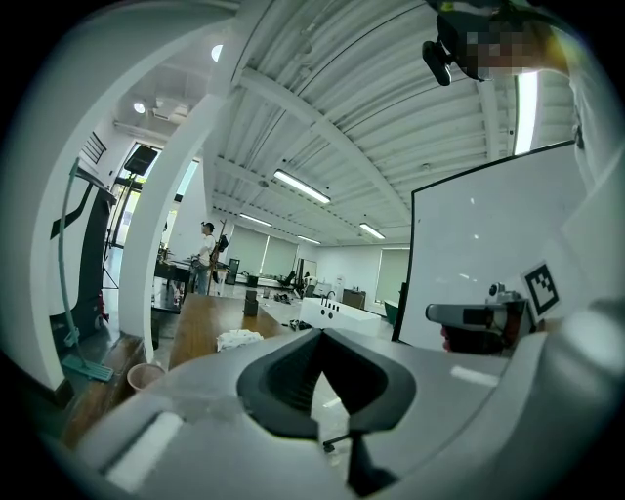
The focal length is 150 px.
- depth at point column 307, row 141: 179.8 cm
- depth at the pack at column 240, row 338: 51.7 cm
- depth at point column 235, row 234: 542.6 cm
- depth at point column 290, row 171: 251.7 cm
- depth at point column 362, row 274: 538.0 cm
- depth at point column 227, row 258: 526.2 cm
